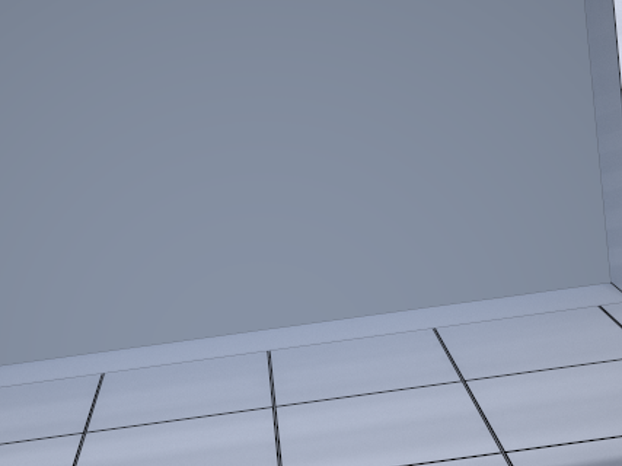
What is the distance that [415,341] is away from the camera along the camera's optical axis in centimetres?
456

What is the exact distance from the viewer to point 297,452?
3.69 meters

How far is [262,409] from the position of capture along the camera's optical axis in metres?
4.07

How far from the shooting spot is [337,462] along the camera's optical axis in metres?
3.59

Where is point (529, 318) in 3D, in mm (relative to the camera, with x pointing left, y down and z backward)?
(-782, 303, -4663)

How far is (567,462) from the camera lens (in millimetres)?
3403

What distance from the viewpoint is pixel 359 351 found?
453 centimetres

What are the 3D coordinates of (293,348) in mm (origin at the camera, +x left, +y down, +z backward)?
(65, 415, -4653)

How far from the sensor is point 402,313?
16.2 feet

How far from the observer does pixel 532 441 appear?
3.56m

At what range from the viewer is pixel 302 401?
4.10 m

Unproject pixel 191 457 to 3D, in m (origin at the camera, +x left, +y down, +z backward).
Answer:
(0.35, 0.65, -3.75)
